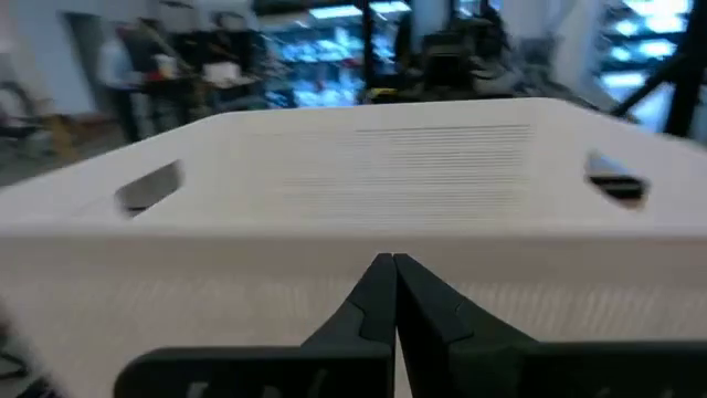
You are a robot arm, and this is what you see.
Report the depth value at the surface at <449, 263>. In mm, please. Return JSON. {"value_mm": 120}
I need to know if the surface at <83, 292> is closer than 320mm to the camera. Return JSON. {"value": true}
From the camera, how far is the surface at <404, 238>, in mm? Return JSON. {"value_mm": 117}
